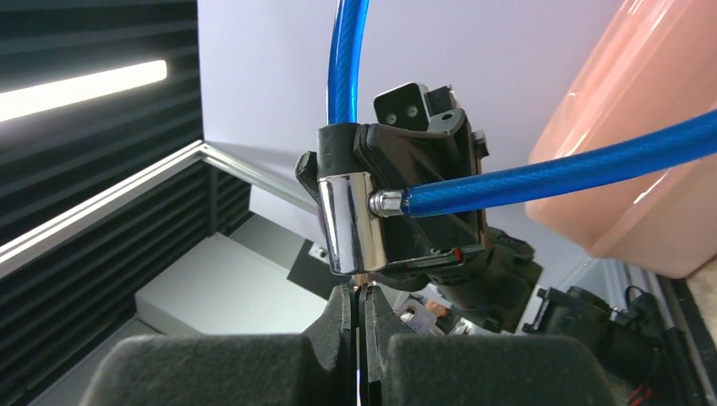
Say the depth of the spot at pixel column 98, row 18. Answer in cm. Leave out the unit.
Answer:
184.3
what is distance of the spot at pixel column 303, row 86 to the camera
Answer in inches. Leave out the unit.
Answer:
28.1
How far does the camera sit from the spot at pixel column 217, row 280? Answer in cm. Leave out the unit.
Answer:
309.7
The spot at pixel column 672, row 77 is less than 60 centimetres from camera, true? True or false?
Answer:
True
